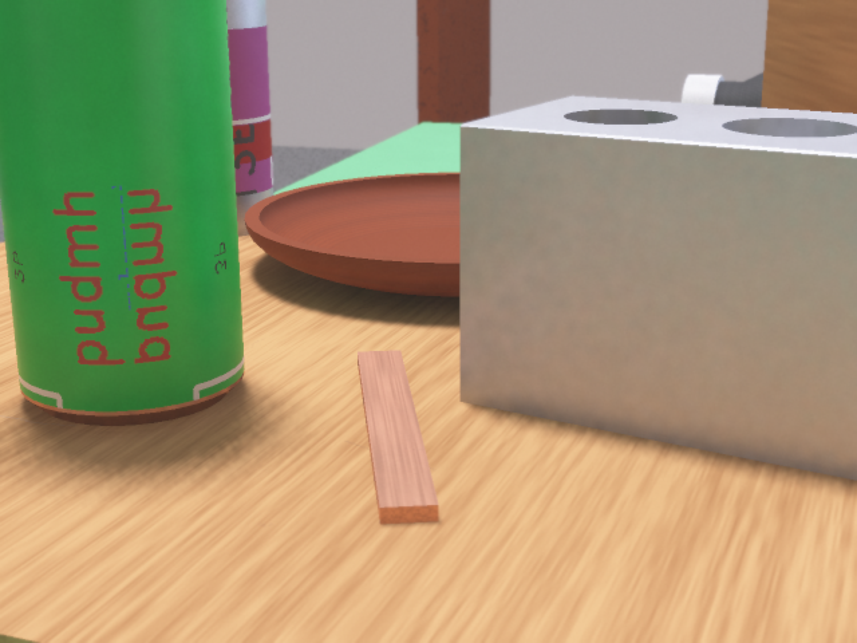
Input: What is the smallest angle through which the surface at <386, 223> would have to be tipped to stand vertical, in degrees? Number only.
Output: 69
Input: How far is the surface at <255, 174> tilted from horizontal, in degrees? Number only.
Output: 90
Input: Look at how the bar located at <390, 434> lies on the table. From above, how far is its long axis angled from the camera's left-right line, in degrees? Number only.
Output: 84
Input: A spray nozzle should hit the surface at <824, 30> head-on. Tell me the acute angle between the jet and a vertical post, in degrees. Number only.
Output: 90
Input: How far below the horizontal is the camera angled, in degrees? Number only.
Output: 17
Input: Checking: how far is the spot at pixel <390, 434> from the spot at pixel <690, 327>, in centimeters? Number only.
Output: 7
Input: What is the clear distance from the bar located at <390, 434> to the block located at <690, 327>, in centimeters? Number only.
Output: 1
